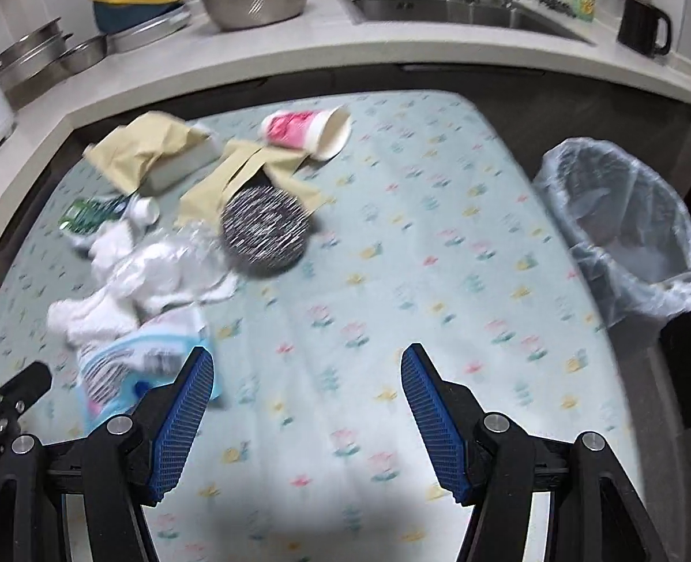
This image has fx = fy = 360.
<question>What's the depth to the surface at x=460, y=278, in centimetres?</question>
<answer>about 28.2 cm</answer>
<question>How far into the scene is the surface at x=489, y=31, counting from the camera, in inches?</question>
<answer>about 20.0 in</answer>
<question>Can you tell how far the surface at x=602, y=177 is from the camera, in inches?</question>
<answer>about 16.0 in</answer>
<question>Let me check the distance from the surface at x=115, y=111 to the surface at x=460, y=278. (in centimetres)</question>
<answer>about 61.7 cm</answer>
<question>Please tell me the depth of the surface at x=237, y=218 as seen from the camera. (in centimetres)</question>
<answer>about 28.1 cm</answer>
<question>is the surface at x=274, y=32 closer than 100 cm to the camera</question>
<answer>yes</answer>
